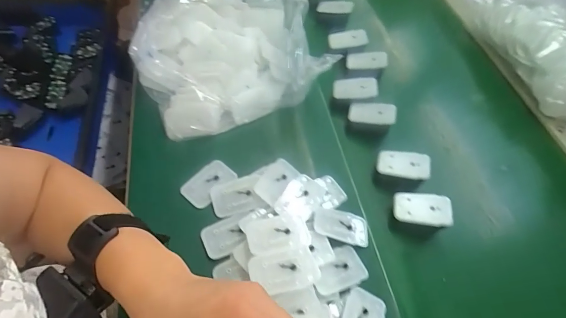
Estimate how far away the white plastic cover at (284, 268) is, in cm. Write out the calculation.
Edges: (250, 280), (318, 266)
True span: about 7.6 cm
Span in the image = sqrt((318 - 250)^2 + (280 - 266)^2) = 69 px
Focal length: about 340 px
Depth = focal length * true span / span in the image = 340 * 7.6 / 69 = 37.4 cm
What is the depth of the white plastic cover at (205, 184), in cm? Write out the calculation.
Edges: (188, 201), (227, 165)
True span: about 7.0 cm
Span in the image = sqrt((227 - 188)^2 + (201 - 165)^2) = 53 px
Depth = focal length * true span / span in the image = 340 * 7.0 / 53 = 44.9 cm
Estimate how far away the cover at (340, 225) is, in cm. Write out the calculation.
Edges: (313, 216), (368, 234)
True span: about 7.3 cm
Span in the image = sqrt((368 - 313)^2 + (234 - 216)^2) = 58 px
Depth = focal length * true span / span in the image = 340 * 7.3 / 58 = 42.8 cm
